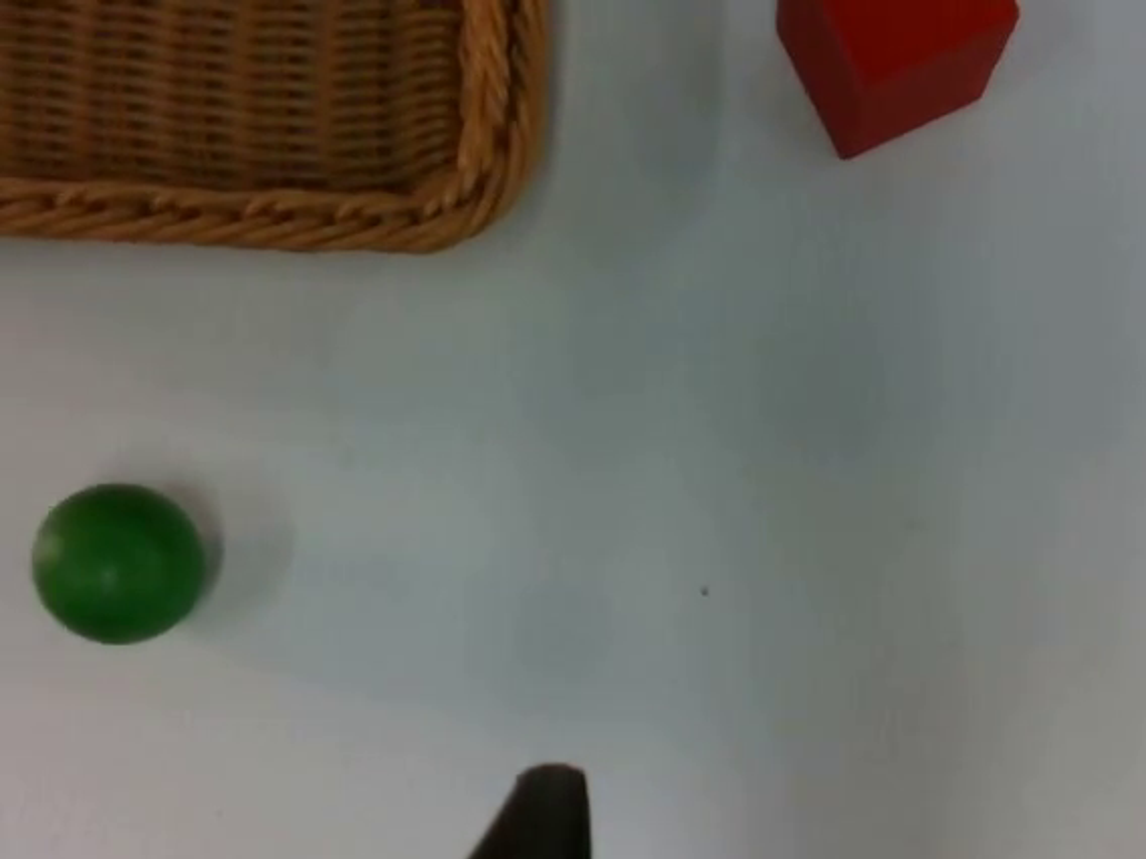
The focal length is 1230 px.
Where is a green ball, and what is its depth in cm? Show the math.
Pixel: (120, 563)
Edge pixels: (69, 498), (168, 630)
Span in pixels = √((168 - 69)² + (630 - 498)²) = 165 px
Physical span ≈ 4.3 cm
Depth = focal length · physical span / span in pixels = 1230 · 4.3 / 165 = 32.1 cm
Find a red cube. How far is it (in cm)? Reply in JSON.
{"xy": [894, 65], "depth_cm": 33.1}
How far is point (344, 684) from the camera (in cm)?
35.1
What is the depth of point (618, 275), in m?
0.37
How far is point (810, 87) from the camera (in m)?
0.37
